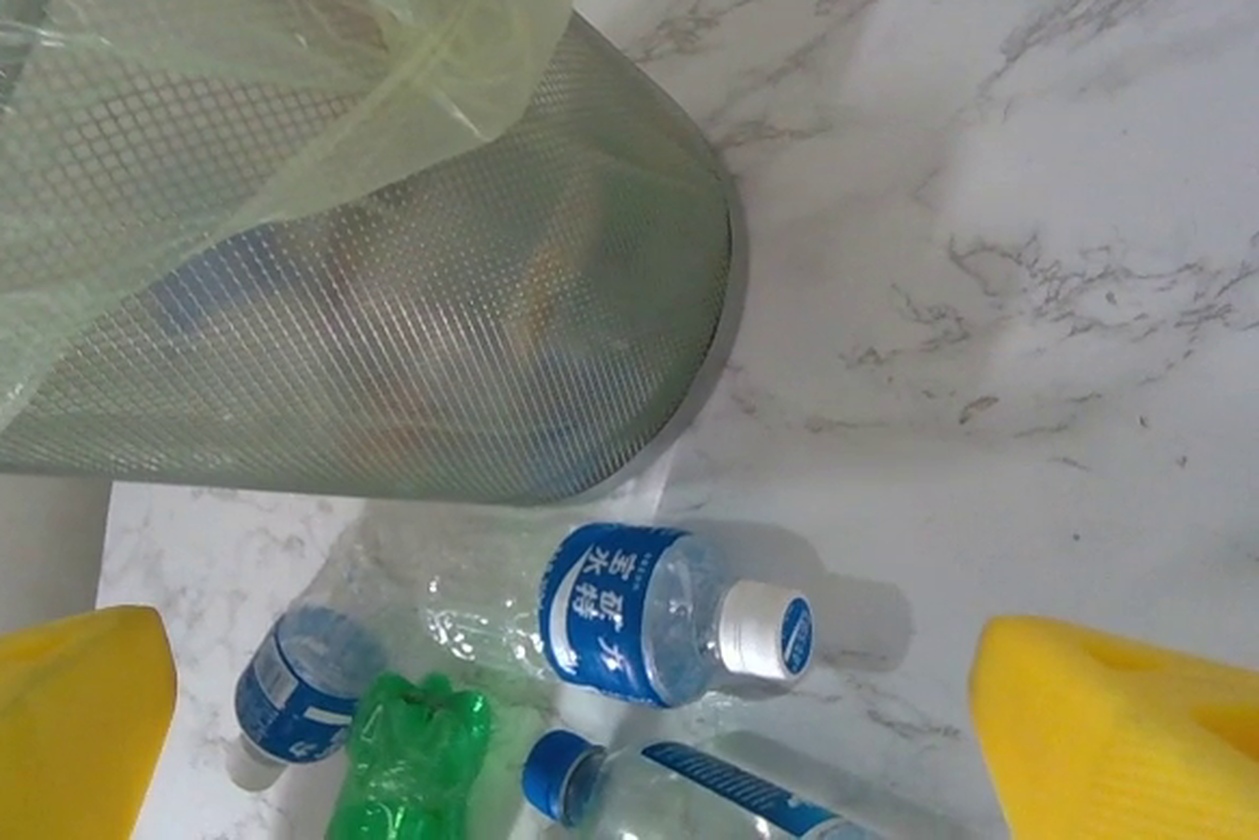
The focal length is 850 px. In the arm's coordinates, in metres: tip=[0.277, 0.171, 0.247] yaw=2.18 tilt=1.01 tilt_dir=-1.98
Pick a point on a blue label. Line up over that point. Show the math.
Blue label: pixel (599, 575)
Spot straight below the gripper: (1067, 663)
Error right in the picture ≈ -0.132 m
Error up in the picture ≈ 0.030 m
Picture right, in the arm's axes = (cos(yaw), sin(yaw)) = (cos(2.18), sin(2.18)) = (-0.572, 0.820)
Picture up, in the arm's axes = (-sin(yaw), cos(yaw)) = (-0.820, -0.572)
Move = error right × picture right + error up × picture up = -0.132 × (-0.572, 0.820) + 0.030 × (-0.820, -0.572) = (0.051, -0.125) m
Target = tip + move = (0.277, 0.171) + (0.051, -0.125) = (0.328, 0.046) m
Length of the move = √(0.051² + (-0.125)²) = 0.135 m
Already lined up (within 0.02 m)? 0.135 ≥ 0.02, so no
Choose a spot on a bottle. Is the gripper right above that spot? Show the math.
Bottle: pixel (627, 612)
Spot straight below the gripper: (1067, 663)
Error right in the picture ≈ -0.119 m
Error up in the picture ≈ 0.017 m
Picture right, in the arm's axes = (cos(yaw), sin(yaw)) = (cos(2.18), sin(2.18)) = (-0.572, 0.820)
Picture up, in the arm's axes = (-sin(yaw), cos(yaw)) = (-0.820, -0.572)
Move = error right × picture right + error up × picture up = -0.119 × (-0.572, 0.820) + 0.017 × (-0.820, -0.572) = (0.054, -0.107) m
Target = tip + move = (0.277, 0.171) + (0.054, -0.107) = (0.331, 0.064) m
Length of the move = √(0.054² + (-0.107)²) = 0.120 m
Lined up (within 0.02 m)? 0.120 ≥ 0.02, so no
